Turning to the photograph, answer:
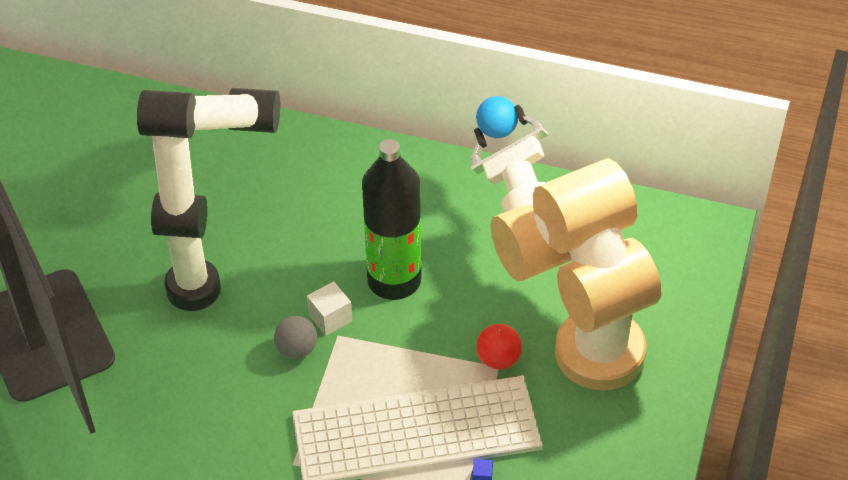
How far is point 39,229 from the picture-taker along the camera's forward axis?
2635 millimetres

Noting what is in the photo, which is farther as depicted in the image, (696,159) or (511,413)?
(696,159)

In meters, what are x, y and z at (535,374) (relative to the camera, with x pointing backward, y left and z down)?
(-2.437, -0.172, 0.208)

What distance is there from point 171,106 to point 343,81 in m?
0.565

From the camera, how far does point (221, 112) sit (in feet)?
7.706

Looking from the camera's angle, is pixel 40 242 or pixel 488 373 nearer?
pixel 488 373

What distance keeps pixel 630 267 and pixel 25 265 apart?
2.837 ft

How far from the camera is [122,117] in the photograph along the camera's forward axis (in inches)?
110.34

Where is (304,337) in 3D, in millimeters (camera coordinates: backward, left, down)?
(-2416, 183, 149)

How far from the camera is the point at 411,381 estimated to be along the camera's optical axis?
2.430 m

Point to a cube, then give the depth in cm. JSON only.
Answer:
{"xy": [482, 469], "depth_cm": 229.5}

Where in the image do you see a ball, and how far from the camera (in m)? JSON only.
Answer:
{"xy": [496, 117], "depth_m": 2.457}

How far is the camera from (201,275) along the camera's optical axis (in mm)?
2493

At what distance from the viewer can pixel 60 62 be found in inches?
113.98

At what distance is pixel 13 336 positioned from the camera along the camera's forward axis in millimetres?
2480

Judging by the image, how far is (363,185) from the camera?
2.376m

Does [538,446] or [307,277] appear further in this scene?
[307,277]

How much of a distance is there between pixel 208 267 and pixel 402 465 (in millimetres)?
478

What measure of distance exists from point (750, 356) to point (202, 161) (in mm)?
1298
